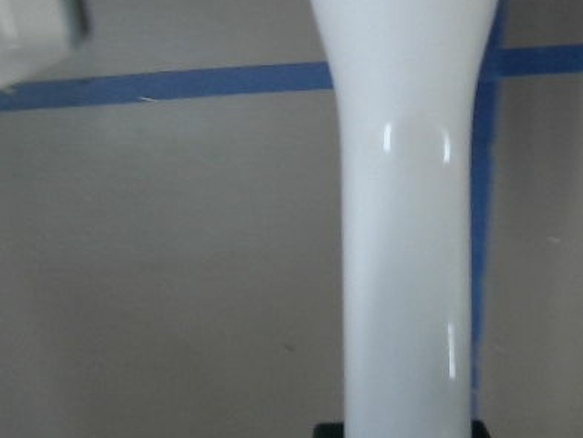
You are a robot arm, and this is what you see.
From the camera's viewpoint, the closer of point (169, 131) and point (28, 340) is point (169, 131).
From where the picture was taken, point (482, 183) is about 0.254 metres away.
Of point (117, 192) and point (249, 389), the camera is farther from point (249, 389).
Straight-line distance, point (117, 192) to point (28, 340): 0.084 metres.
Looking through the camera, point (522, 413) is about 0.305 metres away.
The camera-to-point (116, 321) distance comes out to 0.293 metres.
